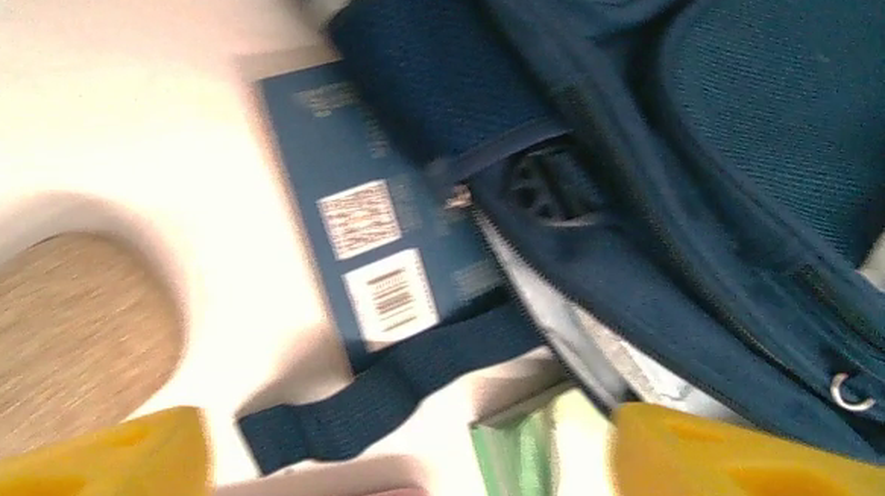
Prompt: After going 2 inches forward, am I still short of the navy strap? Reply YES or NO.
Response: YES

Prompt: Estimate how far the navy strap sits to the left or right of the gripper tips. [inches] Just the number. Positive means right.
Response: -1.1

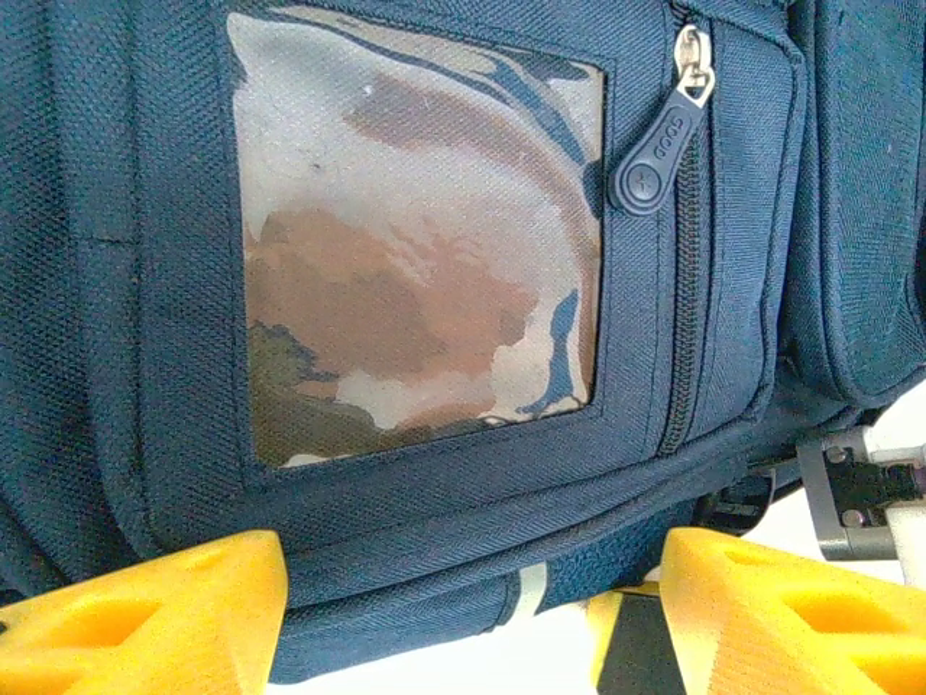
Prompt: After going 4 inches forward, am I still short of the zip puller? Reply YES or NO.
Response: NO

Prompt: Estimate how far the zip puller sits to the left or right of the gripper tips. [inches] Just the number. Use signs: + is right.
Response: 1.6

